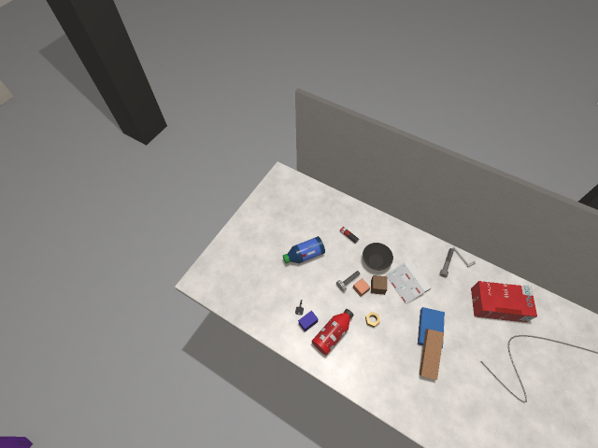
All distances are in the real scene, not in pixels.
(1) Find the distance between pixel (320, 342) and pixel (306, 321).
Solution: 7.8 cm
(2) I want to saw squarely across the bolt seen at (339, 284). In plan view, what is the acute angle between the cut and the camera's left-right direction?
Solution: 53 deg
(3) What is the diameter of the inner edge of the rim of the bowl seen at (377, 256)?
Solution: 9.4 cm
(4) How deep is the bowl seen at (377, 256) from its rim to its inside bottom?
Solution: 3.4 cm
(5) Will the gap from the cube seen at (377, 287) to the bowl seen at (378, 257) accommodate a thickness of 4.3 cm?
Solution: no
